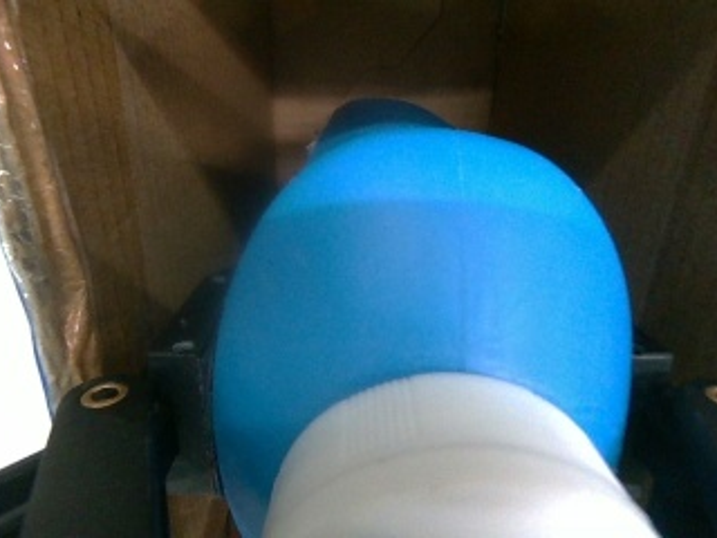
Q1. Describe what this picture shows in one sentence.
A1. A blue bottle with a white cap sits between black gripper fingers, seen from above with brown panels behind it.

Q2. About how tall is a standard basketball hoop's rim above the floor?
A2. About 3.05 metres (10 feet)

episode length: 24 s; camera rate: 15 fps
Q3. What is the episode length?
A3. 24 s

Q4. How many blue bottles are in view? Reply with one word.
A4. One

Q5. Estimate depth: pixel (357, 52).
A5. around 0.206m

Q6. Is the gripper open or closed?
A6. The gripper is open, with its fingers on either side of the bottle.

